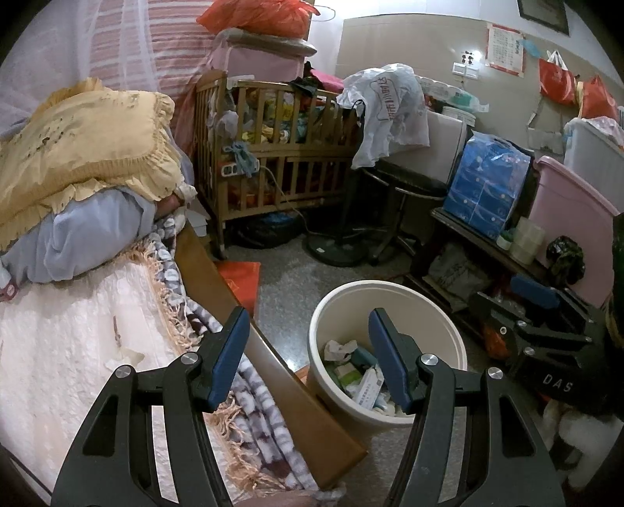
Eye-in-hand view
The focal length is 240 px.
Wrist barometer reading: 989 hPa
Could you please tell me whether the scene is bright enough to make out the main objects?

Yes, the indoor lighting is bright enough to make out the main objects, though some areas under the furniture are dark.

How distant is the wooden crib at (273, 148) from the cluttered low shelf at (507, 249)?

approx. 105.2 cm

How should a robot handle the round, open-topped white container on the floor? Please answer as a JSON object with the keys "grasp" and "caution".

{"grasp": "Grip the rim firmly and lift slowly", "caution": "Keep it upright so the contents do not spill"}

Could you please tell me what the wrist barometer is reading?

The wrist barometer is reading 989 hPa.

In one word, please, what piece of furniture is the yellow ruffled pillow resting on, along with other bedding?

Bed

